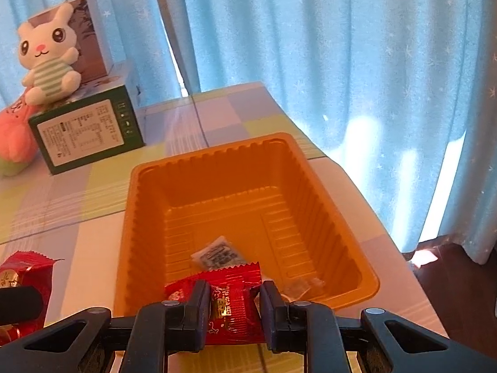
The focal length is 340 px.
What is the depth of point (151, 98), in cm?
82.0
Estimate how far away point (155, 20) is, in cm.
70.3
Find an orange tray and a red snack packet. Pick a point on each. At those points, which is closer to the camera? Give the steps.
Orange tray: pixel (128, 239), depth ≈ 33.2 cm
Red snack packet: pixel (235, 304), depth ≈ 13.7 cm
Depths: 13.7 < 33.2
Closer: red snack packet
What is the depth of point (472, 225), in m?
1.087
